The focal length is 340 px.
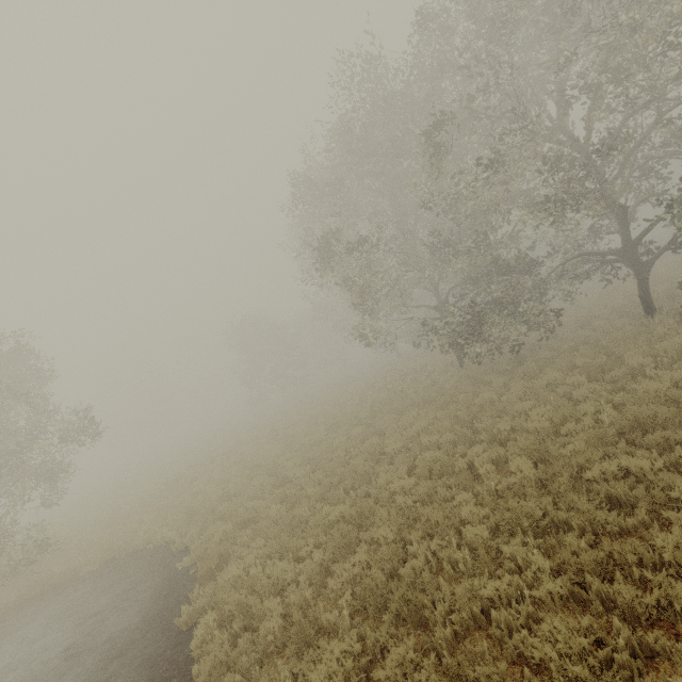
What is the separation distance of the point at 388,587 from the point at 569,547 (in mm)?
2972

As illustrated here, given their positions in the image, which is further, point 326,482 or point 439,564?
point 326,482

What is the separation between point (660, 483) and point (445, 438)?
564 centimetres

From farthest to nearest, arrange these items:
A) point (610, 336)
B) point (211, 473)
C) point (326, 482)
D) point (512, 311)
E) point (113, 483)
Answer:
point (113, 483) > point (211, 473) > point (512, 311) > point (610, 336) > point (326, 482)

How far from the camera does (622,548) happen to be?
4637 mm

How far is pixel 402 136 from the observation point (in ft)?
55.2

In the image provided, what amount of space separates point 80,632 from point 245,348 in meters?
34.6

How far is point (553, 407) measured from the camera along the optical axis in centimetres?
966

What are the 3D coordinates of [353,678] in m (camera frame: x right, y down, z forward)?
(0.16, 4.53, 4.58)

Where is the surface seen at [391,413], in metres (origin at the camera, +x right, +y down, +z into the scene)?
(2.27, 3.27, 15.30)

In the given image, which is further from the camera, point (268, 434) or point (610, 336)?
point (268, 434)

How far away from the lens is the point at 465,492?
24.1ft

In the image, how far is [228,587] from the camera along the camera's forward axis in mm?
7324

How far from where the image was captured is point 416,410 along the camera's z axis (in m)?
14.9

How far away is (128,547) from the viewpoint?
13883 millimetres

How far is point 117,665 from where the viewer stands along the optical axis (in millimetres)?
7336

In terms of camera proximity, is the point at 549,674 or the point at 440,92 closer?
the point at 549,674

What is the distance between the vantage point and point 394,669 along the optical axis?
4.43 meters

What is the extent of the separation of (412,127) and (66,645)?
71.1ft

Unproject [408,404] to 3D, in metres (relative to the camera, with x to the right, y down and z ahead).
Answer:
(3.39, 3.18, 17.08)

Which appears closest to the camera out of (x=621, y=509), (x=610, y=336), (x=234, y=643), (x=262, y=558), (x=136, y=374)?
(x=621, y=509)
